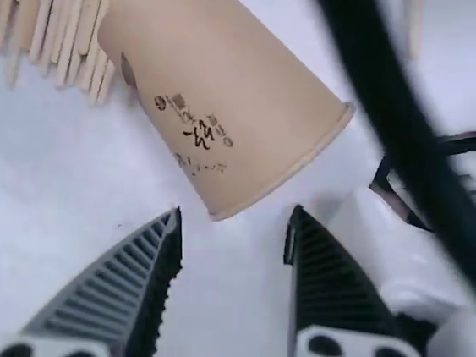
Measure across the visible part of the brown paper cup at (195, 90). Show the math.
Actual span ≈ 5.6 cm
Edge pixels: (154, 123), (270, 33)
Span in the image = √((270 − 154)² + (123 − 33)²) = 147 px
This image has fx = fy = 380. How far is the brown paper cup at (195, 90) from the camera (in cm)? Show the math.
Depth = focal length × actual span ÷ span in the image = 380 × 5.6 ÷ 147 = 14.5 cm
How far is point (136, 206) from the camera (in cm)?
22.9
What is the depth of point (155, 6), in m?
0.138
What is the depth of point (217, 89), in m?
0.134
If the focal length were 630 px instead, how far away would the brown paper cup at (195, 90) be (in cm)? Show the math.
Depth = focal length × actual span ÷ span in the image = 630 × 5.6 ÷ 147 = 24.0 cm
